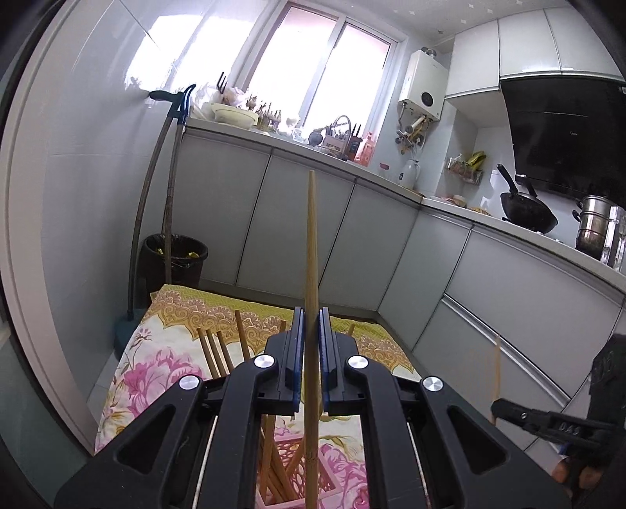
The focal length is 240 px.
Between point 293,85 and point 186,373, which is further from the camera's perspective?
point 293,85

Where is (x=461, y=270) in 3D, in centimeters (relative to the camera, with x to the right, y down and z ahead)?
(60.4, 5.7, 84.8)

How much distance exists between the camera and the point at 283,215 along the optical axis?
1.030 m

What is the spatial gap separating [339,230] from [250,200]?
42.6 cm

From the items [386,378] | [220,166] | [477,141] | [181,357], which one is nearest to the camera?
[386,378]

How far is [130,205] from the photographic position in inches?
21.67

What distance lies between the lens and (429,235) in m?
1.073

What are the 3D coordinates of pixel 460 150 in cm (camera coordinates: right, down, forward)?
(104.4, -75.3, 136.1)

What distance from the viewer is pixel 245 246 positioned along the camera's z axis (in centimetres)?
103.7

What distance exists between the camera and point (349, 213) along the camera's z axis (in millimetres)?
1100

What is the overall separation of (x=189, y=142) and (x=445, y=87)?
180.3 cm

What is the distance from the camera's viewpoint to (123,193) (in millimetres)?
492

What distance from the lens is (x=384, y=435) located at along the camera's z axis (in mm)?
47

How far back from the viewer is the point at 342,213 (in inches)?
42.99

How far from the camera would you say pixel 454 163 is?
1.304m

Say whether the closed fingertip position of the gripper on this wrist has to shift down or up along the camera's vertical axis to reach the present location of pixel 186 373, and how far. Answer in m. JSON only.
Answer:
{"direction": "down", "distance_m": 0.144}

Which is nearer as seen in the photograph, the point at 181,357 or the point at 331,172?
the point at 181,357

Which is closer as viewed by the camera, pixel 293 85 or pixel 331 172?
pixel 331 172

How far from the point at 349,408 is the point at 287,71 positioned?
75.19 inches

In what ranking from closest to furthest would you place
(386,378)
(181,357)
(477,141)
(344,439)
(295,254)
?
1. (386,378)
2. (344,439)
3. (181,357)
4. (295,254)
5. (477,141)

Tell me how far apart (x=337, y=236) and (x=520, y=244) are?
2.623 feet

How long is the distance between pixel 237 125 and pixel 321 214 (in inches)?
24.21

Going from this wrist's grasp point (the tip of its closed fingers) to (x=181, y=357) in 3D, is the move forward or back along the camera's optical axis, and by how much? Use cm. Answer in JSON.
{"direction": "forward", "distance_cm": 19.2}

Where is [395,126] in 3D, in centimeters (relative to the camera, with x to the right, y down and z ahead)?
(60.6, -95.4, 151.5)

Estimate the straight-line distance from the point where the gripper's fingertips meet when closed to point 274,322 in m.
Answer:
0.409

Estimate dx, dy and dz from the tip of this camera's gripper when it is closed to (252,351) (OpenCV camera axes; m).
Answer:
(-0.110, 0.140, 0.280)

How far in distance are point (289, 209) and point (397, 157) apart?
1053mm
